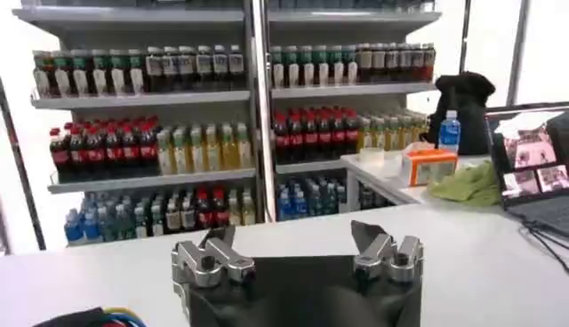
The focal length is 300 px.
1. Estimate, in the real 3D scene, the distance from point (298,136) to point (18,222).
(a) 10.1 feet
(b) 3.8 feet
(c) 2.4 feet
(d) 6.2 feet
d
2. Guess how far point (55,18) is from the lens.
(a) 1.1 feet
(b) 3.7 feet
(c) 2.0 feet
b
3. Depth to point (52,198), please.
(a) 6.1 feet
(b) 2.9 feet
(c) 27.1 feet
(d) 12.9 feet
a
4. Which of point (544,40) and point (274,208) is at the greater distance from the camera?
(a) point (544,40)
(b) point (274,208)
a
5. camera to point (18,222) distance pls
(a) 6.1 feet
(b) 2.6 feet
(c) 3.9 feet
a
6. What distance is point (298,136) from the camera at?
(a) 16.9 feet
(b) 8.9 feet
(c) 2.5 feet
(d) 4.7 feet
d
